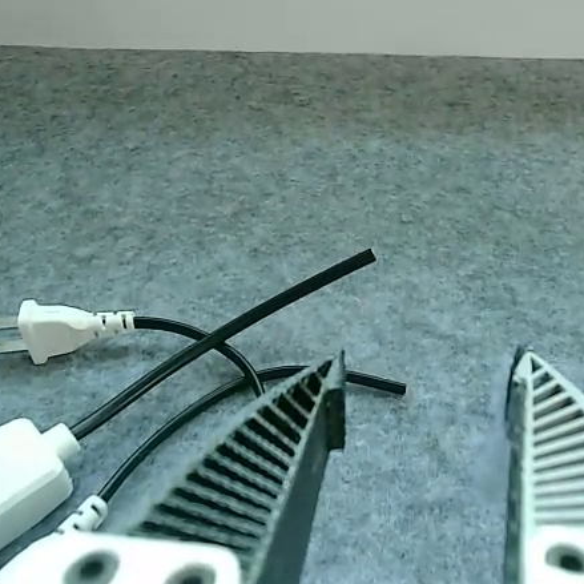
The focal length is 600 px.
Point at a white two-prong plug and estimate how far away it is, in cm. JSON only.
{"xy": [52, 331], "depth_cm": 22.6}
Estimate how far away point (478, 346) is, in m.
0.259
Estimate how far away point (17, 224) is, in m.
0.289
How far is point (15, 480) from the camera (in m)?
0.180
